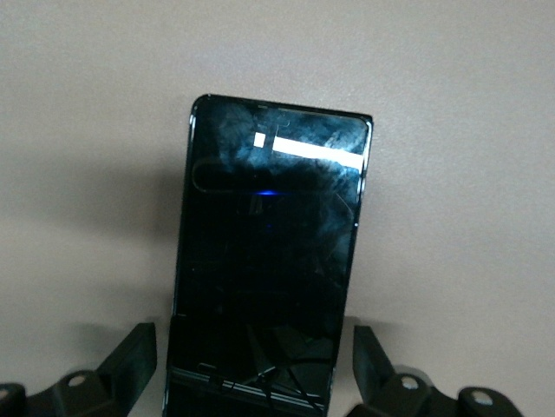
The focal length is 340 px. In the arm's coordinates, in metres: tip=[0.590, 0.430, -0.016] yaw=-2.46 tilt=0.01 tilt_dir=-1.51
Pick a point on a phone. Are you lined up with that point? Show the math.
Phone: at (276, 171)
Where the gripper would land: (257, 332)
Offset right in the image ≈ 0.010 m
Offset up in the image ≈ 0.077 m
Image right, in the arm's axes = (cos(yaw), sin(yaw)) = (cos(-2.46), sin(-2.46)) = (-0.777, -0.630)
Image up, in the arm's axes = (-sin(yaw), cos(yaw)) = (0.630, -0.777)
Move = offset right × image right + offset up × image up = 0.010 × (-0.777, -0.630) + 0.077 × (0.630, -0.777) = (0.041, -0.066) m
New position = tip + move = (0.590, 0.430) + (0.041, -0.066) = (0.631, 0.364) m
Length of the move = √(0.041² + (-0.066)²) = 0.078 m
Lined up (within 0.02 m)? 0.078 ≥ 0.02, so no
